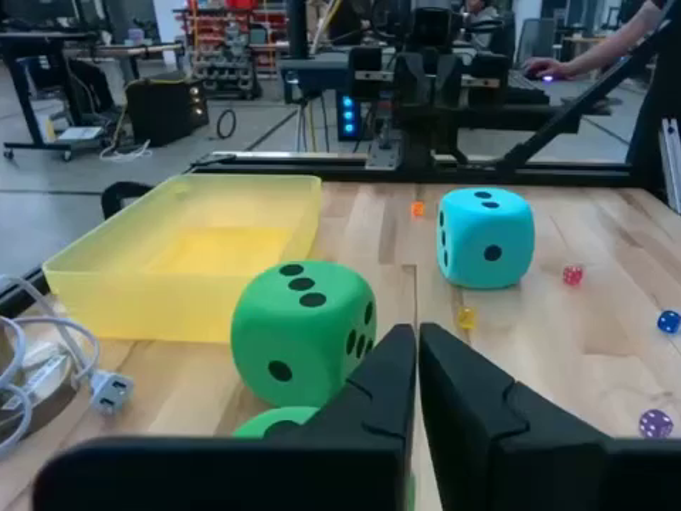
[request] For the tiny purple die at (657, 425) to reach the teal die at (487, 227), which vertical direction in the image does it need to move?
[A] up
[B] down
[reply] A
[request] On which side of the teal die at (487, 227) do the gripper's jaws appear in the photo, left or right?
[A] right
[B] left
[reply] B
[request] In comparison with the teal die at (487, 227), is the tiny purple die at (657, 425) positioned left or right in the photo?
[A] right
[B] left
[reply] A
[request] Assess: does a 45 cm forward motion of the gripper leave the fingertips short of the teal die at (487, 227)?
[A] Yes
[B] No
[reply] B
[request] With a forward move of 30 cm, do the fingertips end up beyond where they'd be level with the tiny purple die at (657, 425)?
[A] Yes
[B] No
[reply] A
